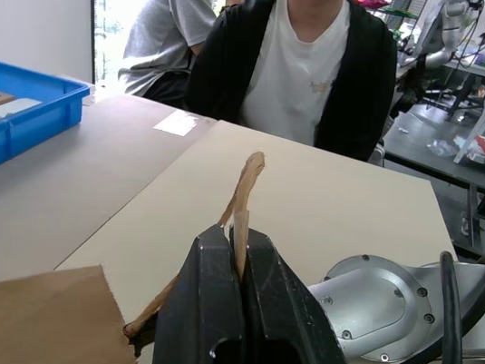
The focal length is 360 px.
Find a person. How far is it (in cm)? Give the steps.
Position in the image: (307, 63)
Opposite edges: (207, 38), (392, 91)
Size in pixels = √((392 - 207)² + (91 - 38)²) = 192 px
Real size ≈ 46.9 cm
Depth = focal length · real size / size in pixels = 360 · 46.9 / 192 = 87.9 cm
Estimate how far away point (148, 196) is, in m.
0.451
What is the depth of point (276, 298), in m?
0.065
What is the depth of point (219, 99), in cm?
93.4
